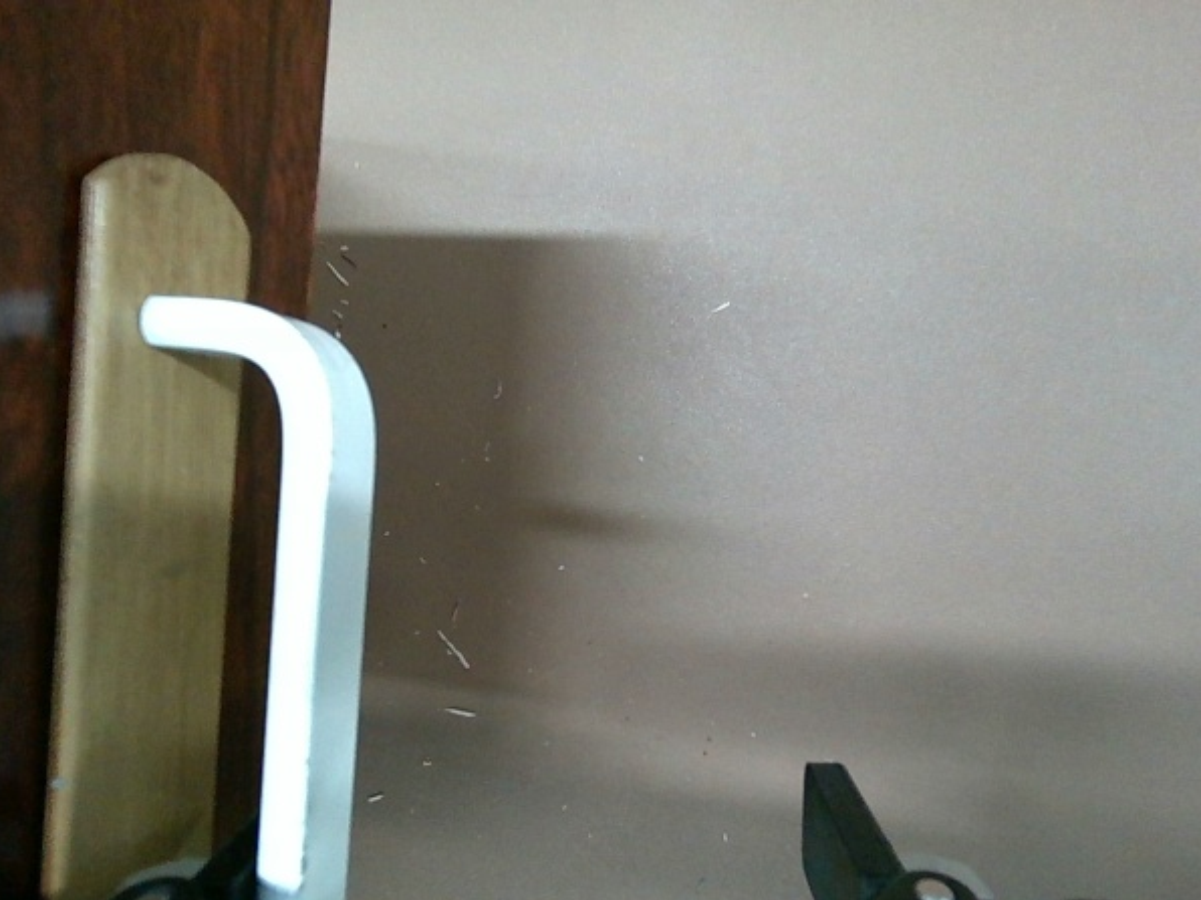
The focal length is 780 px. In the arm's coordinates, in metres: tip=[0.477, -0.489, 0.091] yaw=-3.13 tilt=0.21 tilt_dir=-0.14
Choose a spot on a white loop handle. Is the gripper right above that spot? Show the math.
White loop handle: at (315, 605)
Spot straight below the gripper: (661, 658)
Error right in the picture ≈ -0.020 m
Error up in the picture ≈ 0.050 m
Picture right, in the arm's axes = (cos(yaw), sin(yaw)) = (cos(-3.13), sin(-3.13)) = (-1.000, -0.012)
Picture up, in the arm's axes = (-sin(yaw), cos(yaw)) = (0.012, -1.000)
Move = error right · picture right + error up · picture up = -0.020 · (-1.000, -0.012) + 0.050 · (0.012, -1.000) = (0.021, -0.050) m
Target = tip + move = (0.477, -0.489) + (0.021, -0.050) = (0.498, -0.539) m
Length of the move = √(0.021² + (-0.050)²) = 0.054 m
Lined up (within 0.02 m)? 0.054 ≥ 0.02, so no
